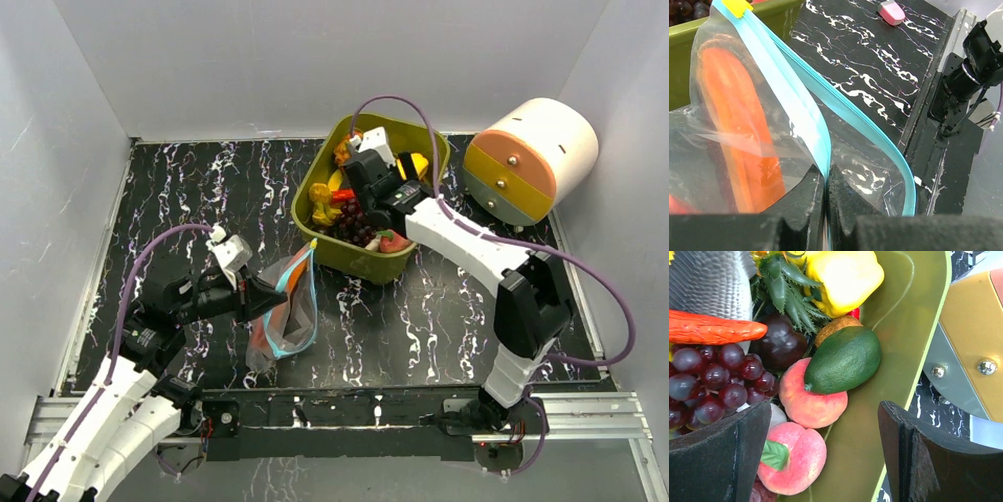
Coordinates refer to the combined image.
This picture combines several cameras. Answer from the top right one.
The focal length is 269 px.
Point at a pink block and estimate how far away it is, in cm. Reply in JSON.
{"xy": [891, 12], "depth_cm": 56.6}
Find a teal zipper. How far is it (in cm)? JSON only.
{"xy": [789, 103], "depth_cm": 12.2}
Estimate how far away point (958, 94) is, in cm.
50.2
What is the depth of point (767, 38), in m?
0.136
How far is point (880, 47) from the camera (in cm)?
53.3
